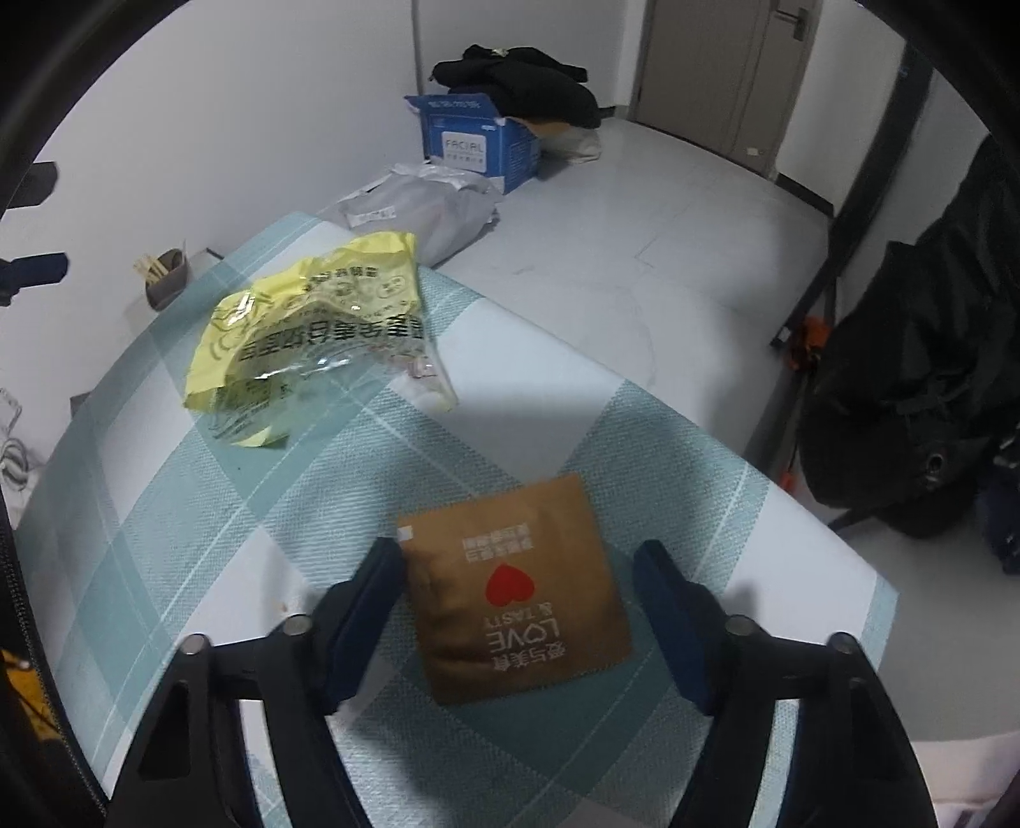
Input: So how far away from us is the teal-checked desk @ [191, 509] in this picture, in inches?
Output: It's about 4.7 inches away.
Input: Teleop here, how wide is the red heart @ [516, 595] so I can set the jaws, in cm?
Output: Around 1.4 centimeters across.
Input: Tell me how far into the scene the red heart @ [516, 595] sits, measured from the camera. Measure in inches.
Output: Roughly 4.4 inches.
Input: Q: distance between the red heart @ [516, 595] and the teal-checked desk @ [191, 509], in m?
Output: Looks like 0.138 meters.
